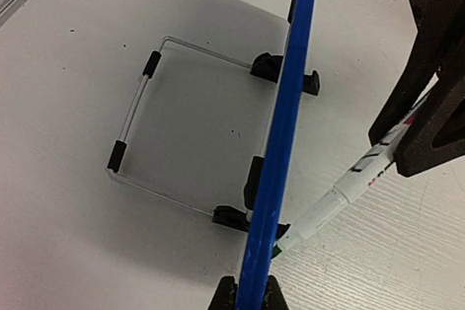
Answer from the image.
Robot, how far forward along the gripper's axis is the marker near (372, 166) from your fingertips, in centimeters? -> approximately 3.6 cm
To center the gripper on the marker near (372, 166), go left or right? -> right
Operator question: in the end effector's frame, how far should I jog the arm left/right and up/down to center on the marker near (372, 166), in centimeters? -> right by 4.4 cm; up by 2.0 cm
